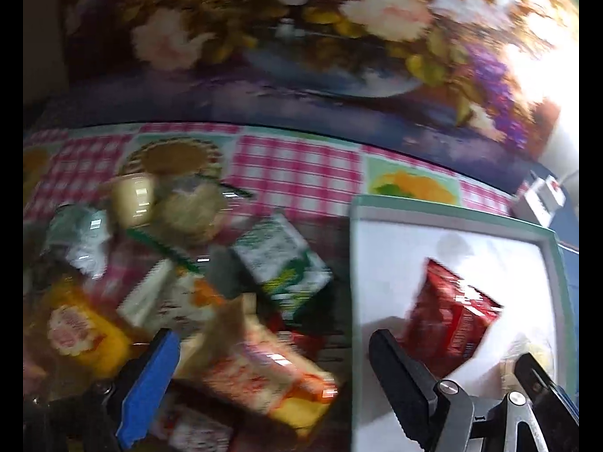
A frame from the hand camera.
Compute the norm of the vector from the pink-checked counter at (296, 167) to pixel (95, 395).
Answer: My estimate is 229 millimetres.
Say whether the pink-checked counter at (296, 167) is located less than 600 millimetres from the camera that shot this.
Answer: Yes.
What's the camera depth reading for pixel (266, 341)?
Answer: Maybe 133 millimetres.
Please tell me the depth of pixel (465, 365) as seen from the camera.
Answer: 175 millimetres or so.
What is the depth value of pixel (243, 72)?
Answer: Estimated at 227 millimetres.
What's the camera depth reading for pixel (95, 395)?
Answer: Pixel (95, 395) sits about 52 millimetres away.
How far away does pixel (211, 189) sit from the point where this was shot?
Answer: The camera is 202 millimetres from pixel (211, 189).
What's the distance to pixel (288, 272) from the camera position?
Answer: It's roughly 173 millimetres from the lens.
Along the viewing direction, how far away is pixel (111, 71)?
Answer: It's roughly 211 millimetres from the lens.
